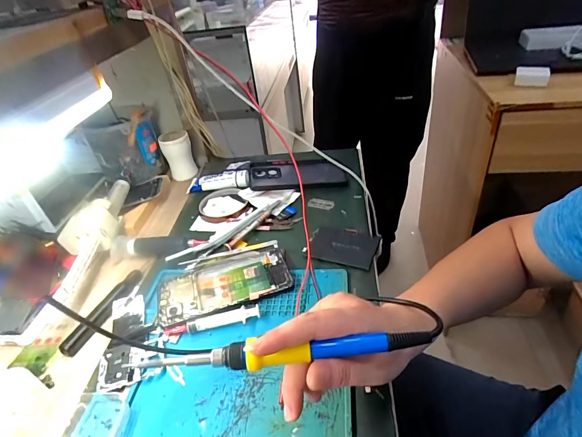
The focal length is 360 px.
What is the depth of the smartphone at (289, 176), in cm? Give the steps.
Edges: (249, 178), (345, 173)
Physical size parallel to the image plane ≈ 16.5 cm
Size in pixels = √((345 - 249)² + (178 - 173)²) = 96 px
Distance from the camera = focal length × physical size / size in pixels = 360 × 16.5 / 96 = 61.9 cm
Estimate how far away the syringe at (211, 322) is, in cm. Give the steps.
Edges: (164, 334), (259, 308)
Physical size parallel to the image plane ≈ 10.9 cm
Size in pixels = √((259 - 164)² + (334 - 308)²) = 98 px
Distance from the camera = focal length × physical size / size in pixels = 360 × 10.9 / 98 = 40.0 cm
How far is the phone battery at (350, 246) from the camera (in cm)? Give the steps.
Edges: (311, 239), (376, 254)
Physical size parallel to the image plane ≈ 9.0 cm
Size in pixels = √((376 - 311)² + (254 - 239)²) = 67 px
Distance from the camera = focal length × physical size / size in pixels = 360 × 9.0 / 67 = 48.4 cm
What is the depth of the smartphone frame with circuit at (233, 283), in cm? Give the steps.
Edges: (157, 306), (287, 264)
Physical size parallel to the image plane ≈ 17.0 cm
Size in pixels = √((287 - 157)² + (306 - 264)²) = 137 px
Distance from the camera = focal length × physical size / size in pixels = 360 × 17.0 / 137 = 44.7 cm
